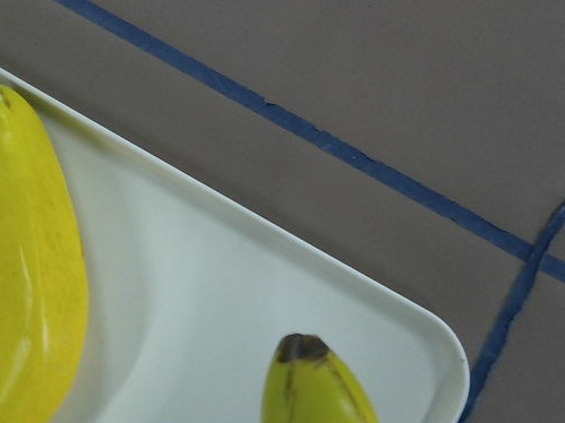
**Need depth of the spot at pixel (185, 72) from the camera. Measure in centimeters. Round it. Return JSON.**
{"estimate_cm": 30}

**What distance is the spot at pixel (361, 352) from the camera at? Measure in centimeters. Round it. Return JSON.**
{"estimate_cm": 27}

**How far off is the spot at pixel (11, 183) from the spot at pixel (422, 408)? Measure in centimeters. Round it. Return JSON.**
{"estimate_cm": 23}

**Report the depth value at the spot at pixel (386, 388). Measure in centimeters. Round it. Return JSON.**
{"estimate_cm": 27}

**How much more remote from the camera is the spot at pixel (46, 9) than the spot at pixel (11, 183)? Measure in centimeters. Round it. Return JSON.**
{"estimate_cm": 5}

